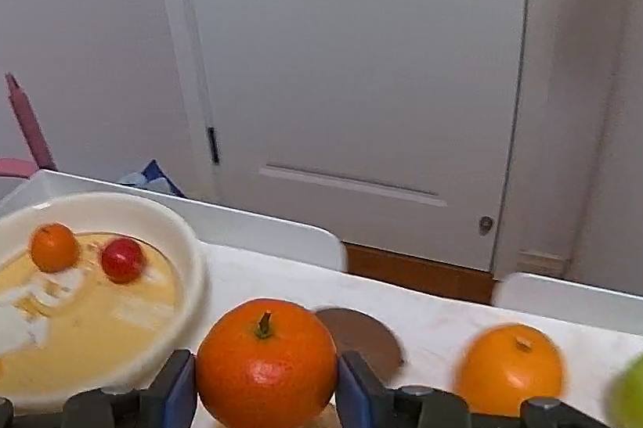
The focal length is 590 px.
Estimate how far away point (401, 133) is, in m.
1.27
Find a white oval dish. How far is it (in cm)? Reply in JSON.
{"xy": [142, 220], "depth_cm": 42.7}
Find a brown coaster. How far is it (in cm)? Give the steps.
Pixel: (355, 332)
Edge pixels: (318, 309), (401, 365)
Size in the image = sqrt((401 - 318)^2 + (365 - 309)^2) = 100 px
True size: about 5.7 cm
Depth = focal length * true size / size in the image = 590 * 5.7 / 100 = 33.6 cm
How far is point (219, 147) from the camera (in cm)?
153.4
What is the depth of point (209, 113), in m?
1.48
